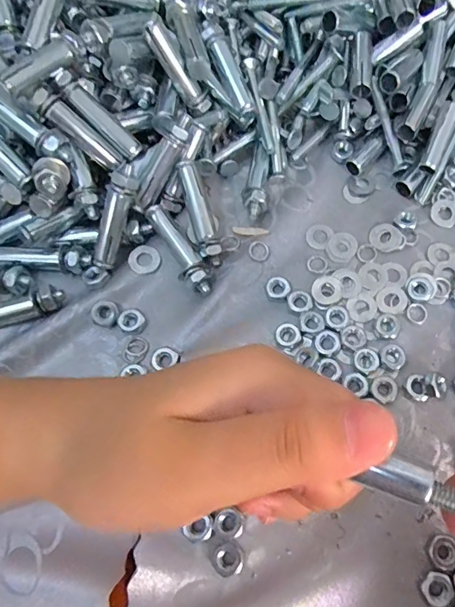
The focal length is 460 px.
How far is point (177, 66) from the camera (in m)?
0.240
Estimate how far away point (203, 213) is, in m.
0.240
